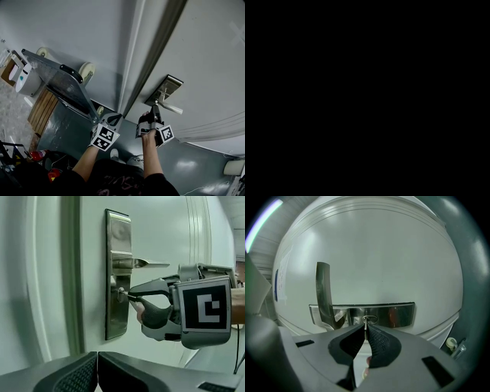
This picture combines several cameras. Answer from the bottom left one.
Prompt: Relative to the camera, is point (192, 281) nearer than the plate @ (115, 275)? (Y/N)
Response: Y

Prompt: Is the key @ (122, 294) in front of point (63, 292), as seen from the camera? (Y/N)
Response: N

Prompt: Can you estimate how far the key @ (122, 294) is from the plate @ (115, 275)? A rough figure will do.
Response: about 52 mm

Prompt: What is the Euclidean distance between point (130, 348) and point (192, 281)? A rough figure will do.
Response: about 336 mm

Prompt: Point (165, 273) is how far from the camera? A rough figure will do.
Response: about 415 mm

Prompt: Where along the depth axis is point (130, 348), counting from the camera? A rough figure will do.
Response: about 381 mm

